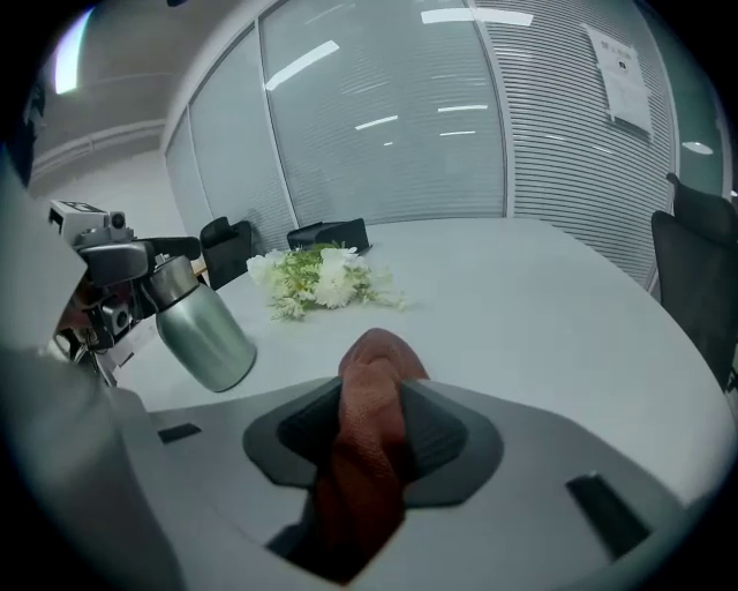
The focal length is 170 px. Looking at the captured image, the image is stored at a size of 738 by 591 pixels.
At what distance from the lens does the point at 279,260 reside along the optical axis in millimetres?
216

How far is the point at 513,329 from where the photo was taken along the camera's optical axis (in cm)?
14.2

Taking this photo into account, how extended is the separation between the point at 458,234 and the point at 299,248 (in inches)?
17.43

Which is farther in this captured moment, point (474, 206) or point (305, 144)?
point (305, 144)

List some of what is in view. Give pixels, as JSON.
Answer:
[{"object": "cloth", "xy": [369, 462]}, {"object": "bottle", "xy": [201, 330]}]

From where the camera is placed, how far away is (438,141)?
21.06 inches

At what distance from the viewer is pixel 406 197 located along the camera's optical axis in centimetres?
70.8

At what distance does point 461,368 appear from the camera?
0.125 metres

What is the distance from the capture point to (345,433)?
76 mm

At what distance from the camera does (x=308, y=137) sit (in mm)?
680

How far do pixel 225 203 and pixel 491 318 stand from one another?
5.996 feet

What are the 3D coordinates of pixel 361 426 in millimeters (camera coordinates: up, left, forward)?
(-66, 5, 74)

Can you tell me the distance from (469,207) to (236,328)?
83.1 cm

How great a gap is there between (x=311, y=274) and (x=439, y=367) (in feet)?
0.600

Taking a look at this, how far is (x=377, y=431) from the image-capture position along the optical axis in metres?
0.074

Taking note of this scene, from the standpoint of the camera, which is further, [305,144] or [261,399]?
[305,144]

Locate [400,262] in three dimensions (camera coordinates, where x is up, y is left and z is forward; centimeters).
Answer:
(6.0, -5.5, 32.9)

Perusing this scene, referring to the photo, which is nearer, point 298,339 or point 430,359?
point 430,359
